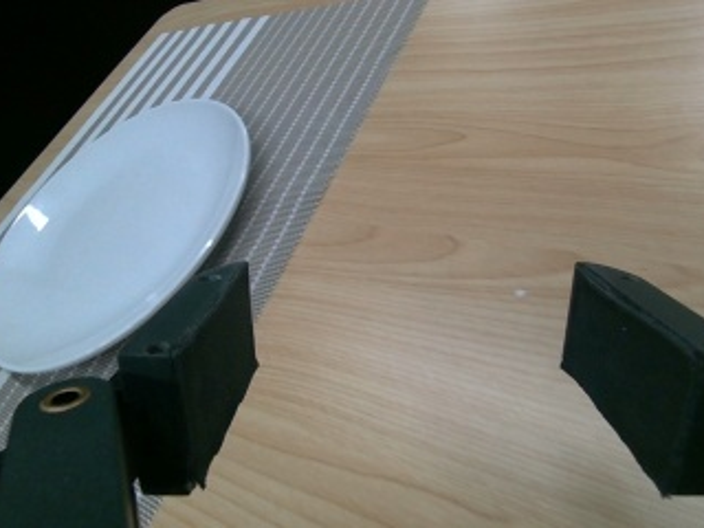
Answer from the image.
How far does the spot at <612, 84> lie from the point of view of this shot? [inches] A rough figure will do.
8 inches.
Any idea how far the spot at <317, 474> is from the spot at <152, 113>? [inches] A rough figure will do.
11 inches.
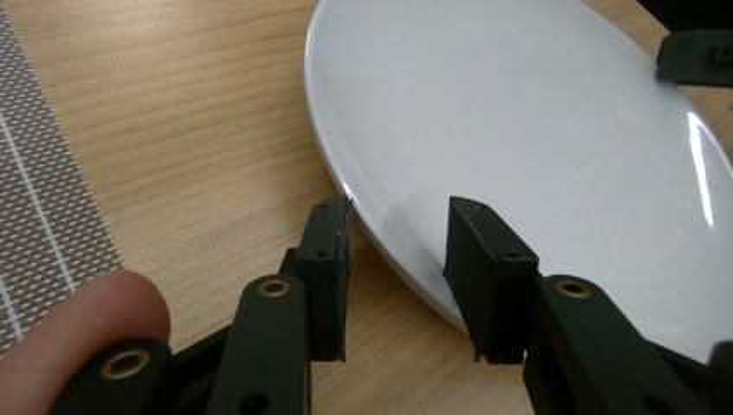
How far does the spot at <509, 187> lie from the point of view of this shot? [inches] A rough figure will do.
6 inches.
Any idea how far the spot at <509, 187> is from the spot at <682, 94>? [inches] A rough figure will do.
5 inches.
